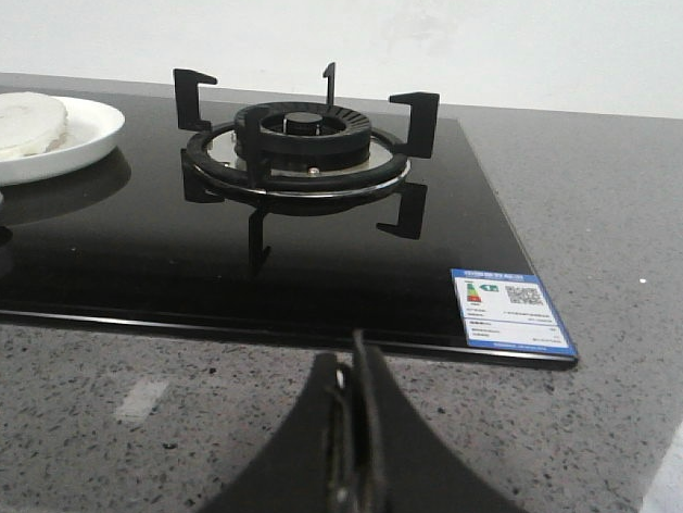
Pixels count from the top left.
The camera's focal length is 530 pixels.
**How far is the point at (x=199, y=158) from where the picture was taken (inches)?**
15.6in

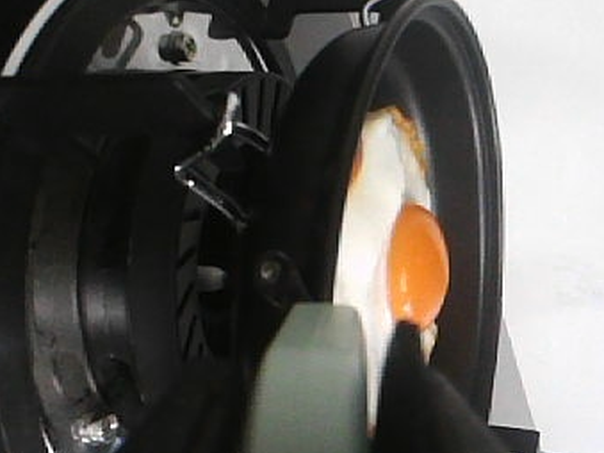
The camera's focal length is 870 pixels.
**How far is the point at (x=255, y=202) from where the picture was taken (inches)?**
7.3in

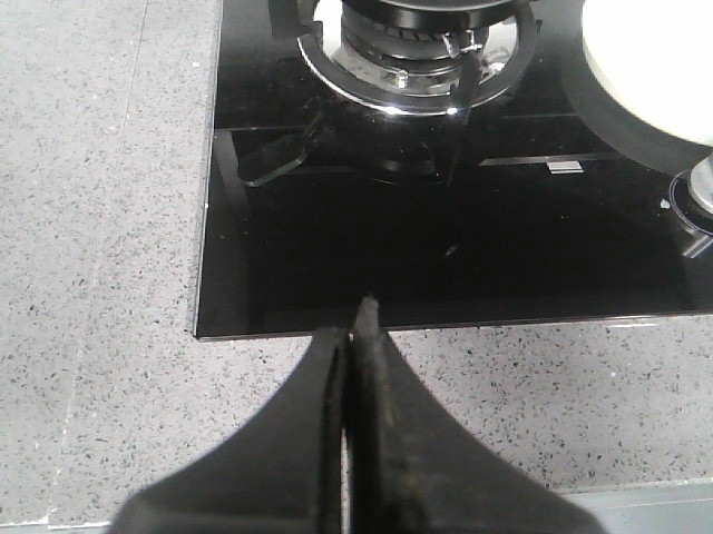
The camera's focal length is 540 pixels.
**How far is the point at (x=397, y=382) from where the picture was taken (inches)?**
3.7in

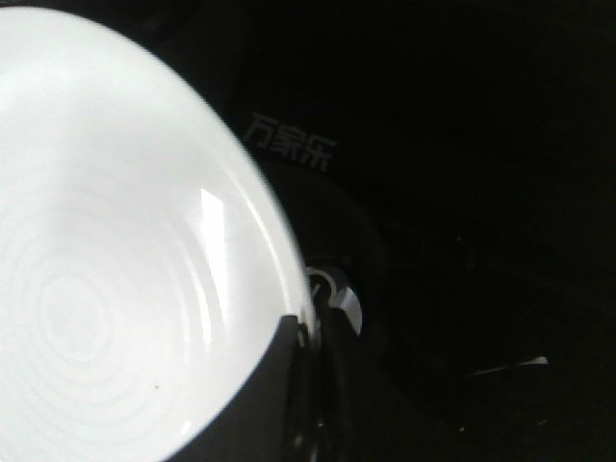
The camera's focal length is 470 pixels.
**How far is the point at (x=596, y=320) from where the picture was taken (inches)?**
7.1in

